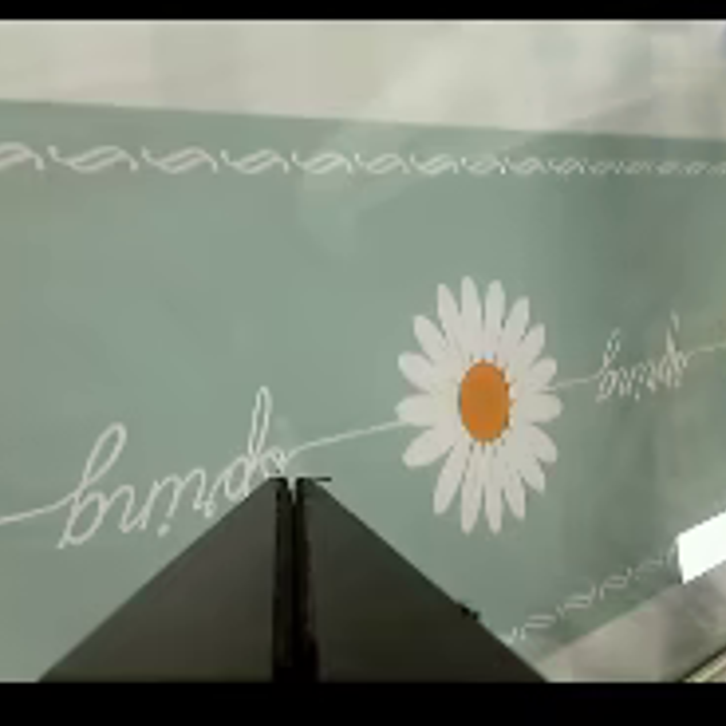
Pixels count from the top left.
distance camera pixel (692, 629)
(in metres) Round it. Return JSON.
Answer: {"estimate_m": 0.57}
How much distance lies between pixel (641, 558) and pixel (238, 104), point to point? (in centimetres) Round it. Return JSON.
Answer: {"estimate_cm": 34}
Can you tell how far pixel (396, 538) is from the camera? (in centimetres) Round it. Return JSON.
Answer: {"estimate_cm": 40}
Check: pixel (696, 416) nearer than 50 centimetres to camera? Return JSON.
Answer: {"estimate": false}
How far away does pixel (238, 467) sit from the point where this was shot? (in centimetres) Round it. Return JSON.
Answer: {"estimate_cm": 35}
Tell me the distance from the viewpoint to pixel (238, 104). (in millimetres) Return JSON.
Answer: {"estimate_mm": 357}
